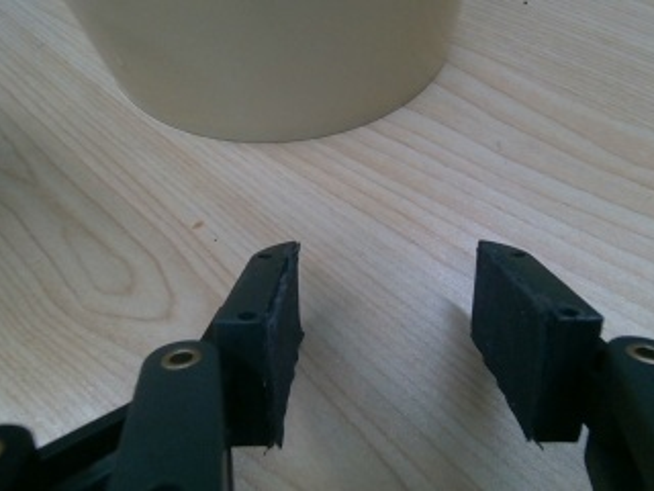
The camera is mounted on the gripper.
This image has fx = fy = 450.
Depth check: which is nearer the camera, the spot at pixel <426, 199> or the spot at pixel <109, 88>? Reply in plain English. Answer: Of the spot at pixel <109, 88> and the spot at pixel <426, 199>, the one nearer the lens is the spot at pixel <426, 199>.
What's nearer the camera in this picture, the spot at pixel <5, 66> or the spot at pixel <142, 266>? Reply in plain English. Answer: Between the spot at pixel <142, 266> and the spot at pixel <5, 66>, the nearer to the camera turns out to be the spot at pixel <142, 266>.
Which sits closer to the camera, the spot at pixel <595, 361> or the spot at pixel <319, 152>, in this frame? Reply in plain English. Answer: In this photo, of the spot at pixel <595, 361> and the spot at pixel <319, 152>, the one closer to the camera is the spot at pixel <595, 361>.
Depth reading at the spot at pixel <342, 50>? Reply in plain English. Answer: The depth of the spot at pixel <342, 50> is 4.7 in.
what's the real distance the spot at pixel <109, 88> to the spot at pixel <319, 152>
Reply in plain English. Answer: The estimated distance from the spot at pixel <319, 152> to the spot at pixel <109, 88> is 3.2 in.
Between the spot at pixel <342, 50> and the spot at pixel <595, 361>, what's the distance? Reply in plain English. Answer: The 3D distance between the spot at pixel <342, 50> and the spot at pixel <595, 361> comes to 3.8 in.
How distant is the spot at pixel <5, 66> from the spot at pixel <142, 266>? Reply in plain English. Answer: The spot at pixel <5, 66> lies at a distance from the spot at pixel <142, 266> of about 4.4 in.
